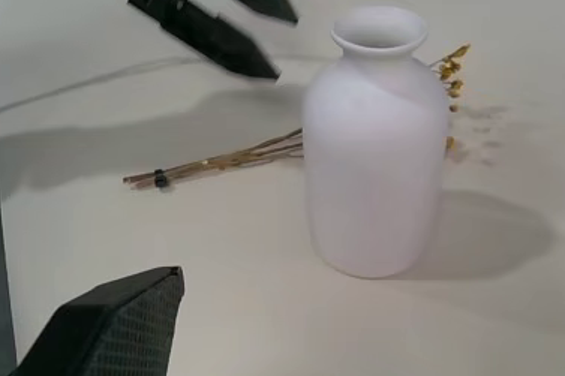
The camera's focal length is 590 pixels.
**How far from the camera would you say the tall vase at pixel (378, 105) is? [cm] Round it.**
27cm.

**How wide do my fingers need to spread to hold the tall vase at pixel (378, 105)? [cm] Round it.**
7cm.

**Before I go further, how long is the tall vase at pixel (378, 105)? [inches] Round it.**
6in.

